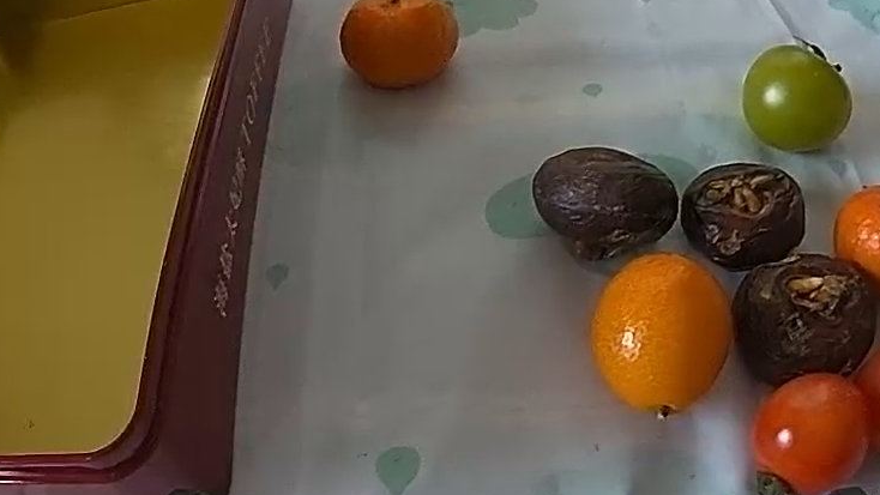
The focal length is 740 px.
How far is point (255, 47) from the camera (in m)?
0.23
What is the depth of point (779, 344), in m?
0.18
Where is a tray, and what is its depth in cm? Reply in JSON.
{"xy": [7, 282], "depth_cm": 21.1}
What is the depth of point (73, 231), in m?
0.22
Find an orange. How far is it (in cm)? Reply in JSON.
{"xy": [660, 325], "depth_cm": 17.3}
